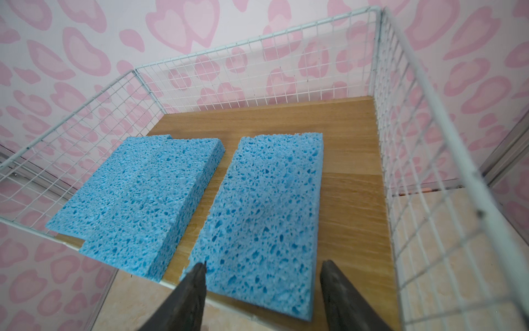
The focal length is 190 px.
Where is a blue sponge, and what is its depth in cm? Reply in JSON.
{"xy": [256, 244], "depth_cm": 11.0}
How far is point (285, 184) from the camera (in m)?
0.131
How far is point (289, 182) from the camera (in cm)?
13.1
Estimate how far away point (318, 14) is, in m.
0.277
